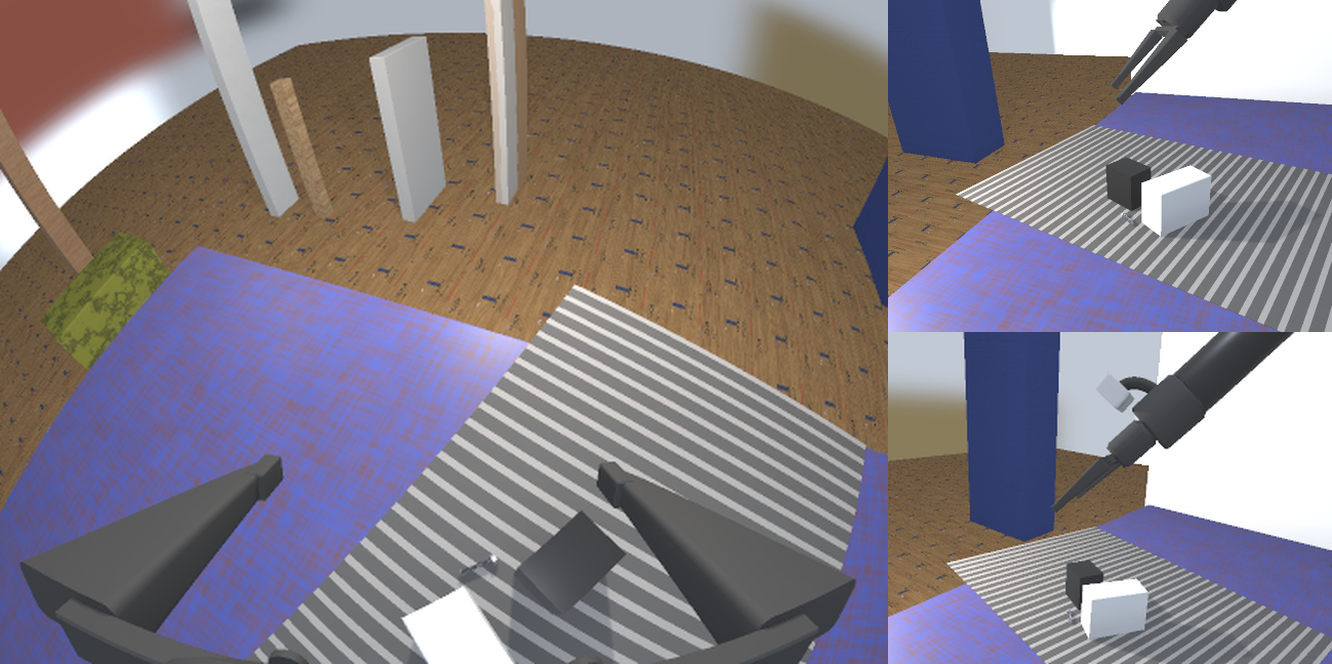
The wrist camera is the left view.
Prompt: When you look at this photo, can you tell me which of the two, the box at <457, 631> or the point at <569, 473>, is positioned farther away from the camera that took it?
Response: The point at <569, 473>

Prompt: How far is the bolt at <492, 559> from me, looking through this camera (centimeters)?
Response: 24.3 cm

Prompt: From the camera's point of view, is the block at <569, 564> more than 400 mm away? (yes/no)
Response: No

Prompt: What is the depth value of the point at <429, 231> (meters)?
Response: 1.580 m

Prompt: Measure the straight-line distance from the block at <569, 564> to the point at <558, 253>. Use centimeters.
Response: 134.1 cm

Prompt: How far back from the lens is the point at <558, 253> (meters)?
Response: 1.431 m

